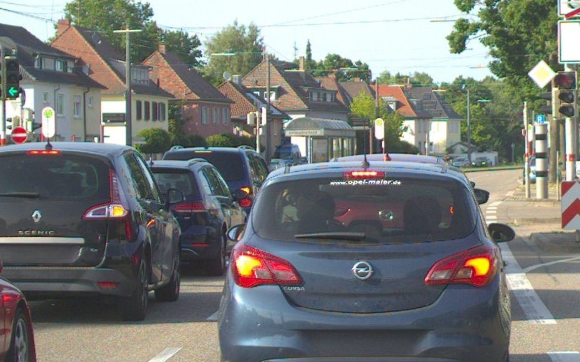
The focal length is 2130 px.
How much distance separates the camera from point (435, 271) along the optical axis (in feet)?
39.1

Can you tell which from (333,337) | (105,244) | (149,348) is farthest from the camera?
(105,244)

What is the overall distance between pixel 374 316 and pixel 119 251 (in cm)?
741

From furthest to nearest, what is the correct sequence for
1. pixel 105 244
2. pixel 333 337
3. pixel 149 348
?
1. pixel 105 244
2. pixel 149 348
3. pixel 333 337

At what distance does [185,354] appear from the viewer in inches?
638

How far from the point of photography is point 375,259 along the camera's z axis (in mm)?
11884

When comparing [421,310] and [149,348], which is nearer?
[421,310]

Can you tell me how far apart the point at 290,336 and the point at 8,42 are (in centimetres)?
3310

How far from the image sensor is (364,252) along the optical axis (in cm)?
1193

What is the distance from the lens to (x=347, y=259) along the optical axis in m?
12.0

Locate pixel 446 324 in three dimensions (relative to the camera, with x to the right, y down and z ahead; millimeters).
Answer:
(872, 797, 11824)

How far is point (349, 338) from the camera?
1193 cm

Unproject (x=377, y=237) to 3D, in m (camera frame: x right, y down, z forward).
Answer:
(0.49, 0.32, 11.93)

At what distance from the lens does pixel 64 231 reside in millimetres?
18987

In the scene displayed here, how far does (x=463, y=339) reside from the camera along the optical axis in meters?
11.9

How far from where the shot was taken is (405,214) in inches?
471

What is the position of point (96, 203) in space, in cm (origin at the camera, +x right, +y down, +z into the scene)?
(-173, 20, 1913)

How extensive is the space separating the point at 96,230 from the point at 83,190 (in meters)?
0.43

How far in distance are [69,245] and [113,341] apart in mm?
1750

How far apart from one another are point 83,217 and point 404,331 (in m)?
7.61

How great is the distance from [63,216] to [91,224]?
261mm

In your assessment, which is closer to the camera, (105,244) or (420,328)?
(420,328)

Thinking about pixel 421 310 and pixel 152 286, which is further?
pixel 152 286
